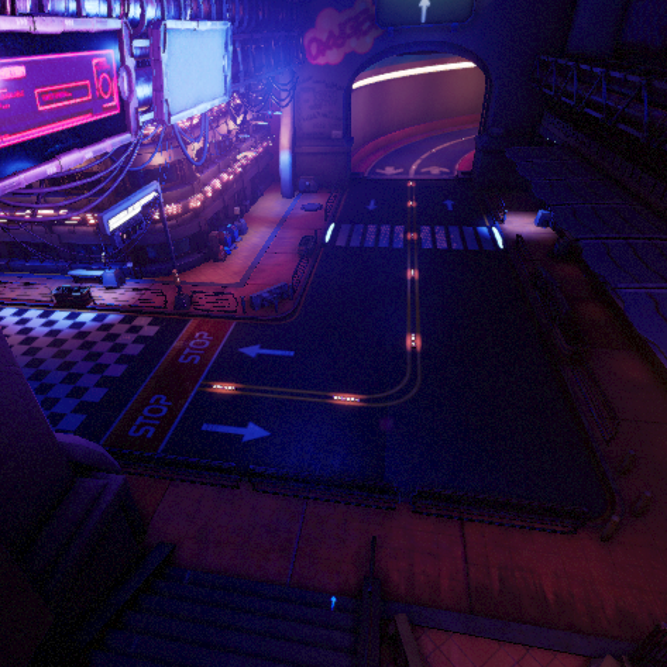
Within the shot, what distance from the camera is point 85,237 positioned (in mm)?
28523

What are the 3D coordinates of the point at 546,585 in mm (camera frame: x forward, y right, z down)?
(12921, 5898, 7095)

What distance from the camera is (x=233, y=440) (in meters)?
17.6

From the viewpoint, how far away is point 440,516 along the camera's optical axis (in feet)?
48.1

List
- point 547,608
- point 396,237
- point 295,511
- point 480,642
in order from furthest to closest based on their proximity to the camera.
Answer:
1. point 396,237
2. point 295,511
3. point 547,608
4. point 480,642

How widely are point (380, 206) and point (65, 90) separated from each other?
33.2 m

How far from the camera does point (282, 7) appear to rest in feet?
101

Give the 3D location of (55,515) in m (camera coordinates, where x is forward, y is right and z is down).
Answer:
(9.49, -6.24, 4.09)

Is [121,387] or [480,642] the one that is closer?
[480,642]

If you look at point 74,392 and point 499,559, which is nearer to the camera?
point 499,559

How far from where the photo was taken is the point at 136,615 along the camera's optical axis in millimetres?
10718

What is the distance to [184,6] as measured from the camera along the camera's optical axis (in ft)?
56.5

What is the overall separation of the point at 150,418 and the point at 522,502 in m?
14.4

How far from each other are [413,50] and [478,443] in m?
38.1

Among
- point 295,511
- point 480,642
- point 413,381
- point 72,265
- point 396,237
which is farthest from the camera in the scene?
point 396,237

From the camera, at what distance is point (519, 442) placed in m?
17.7

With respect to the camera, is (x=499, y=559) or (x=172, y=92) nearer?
(x=499, y=559)

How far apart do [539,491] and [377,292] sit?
15.1 m

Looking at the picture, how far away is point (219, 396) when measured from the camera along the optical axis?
65.1 feet

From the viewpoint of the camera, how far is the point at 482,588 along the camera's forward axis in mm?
12794

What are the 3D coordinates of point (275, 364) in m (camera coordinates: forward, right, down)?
(21.86, -2.90, 1.56)

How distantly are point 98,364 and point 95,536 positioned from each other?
1393cm

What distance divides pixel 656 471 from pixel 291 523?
41.7 feet
